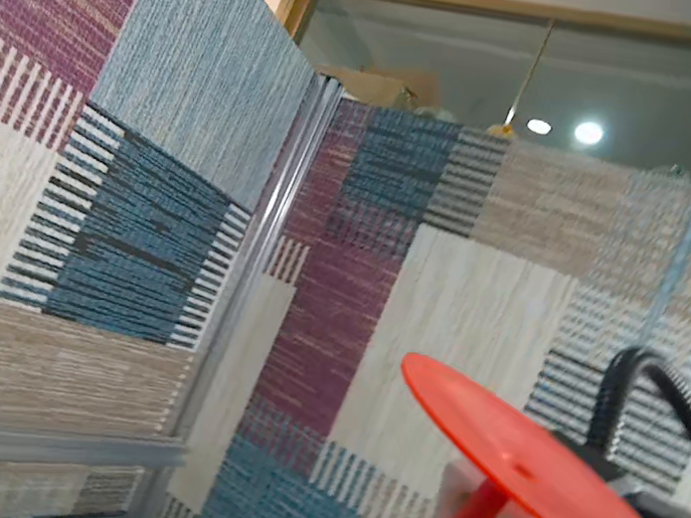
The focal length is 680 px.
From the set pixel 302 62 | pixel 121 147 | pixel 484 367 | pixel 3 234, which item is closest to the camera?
pixel 3 234

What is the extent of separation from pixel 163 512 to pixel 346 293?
42.2cm

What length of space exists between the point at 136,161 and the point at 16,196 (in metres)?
0.159

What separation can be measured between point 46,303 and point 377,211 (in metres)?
0.479

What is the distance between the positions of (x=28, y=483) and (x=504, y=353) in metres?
0.607

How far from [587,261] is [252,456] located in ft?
1.627

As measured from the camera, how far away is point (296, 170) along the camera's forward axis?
103.1 centimetres

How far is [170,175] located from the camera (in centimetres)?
80.1

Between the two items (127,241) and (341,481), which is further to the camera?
(341,481)

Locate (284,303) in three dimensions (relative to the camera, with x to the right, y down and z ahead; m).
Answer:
(-0.100, 0.061, 1.005)

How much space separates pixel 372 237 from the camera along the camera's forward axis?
38.65 inches

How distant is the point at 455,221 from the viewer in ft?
3.097

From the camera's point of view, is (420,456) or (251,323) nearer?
(420,456)

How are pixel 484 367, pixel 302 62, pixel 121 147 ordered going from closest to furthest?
pixel 121 147 → pixel 484 367 → pixel 302 62

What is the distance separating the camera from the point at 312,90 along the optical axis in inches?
40.50

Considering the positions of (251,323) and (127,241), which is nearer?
(127,241)

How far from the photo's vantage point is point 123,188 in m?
0.737

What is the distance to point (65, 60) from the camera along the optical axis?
1.990 ft

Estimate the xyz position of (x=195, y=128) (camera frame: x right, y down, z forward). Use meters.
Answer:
(-0.190, -0.151, 0.814)

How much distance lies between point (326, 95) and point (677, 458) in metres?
0.613

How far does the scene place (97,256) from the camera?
2.432 ft

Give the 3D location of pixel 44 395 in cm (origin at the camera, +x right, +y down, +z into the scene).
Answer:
(-36.1, 15.3, 74.9)

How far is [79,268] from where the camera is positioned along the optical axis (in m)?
0.722
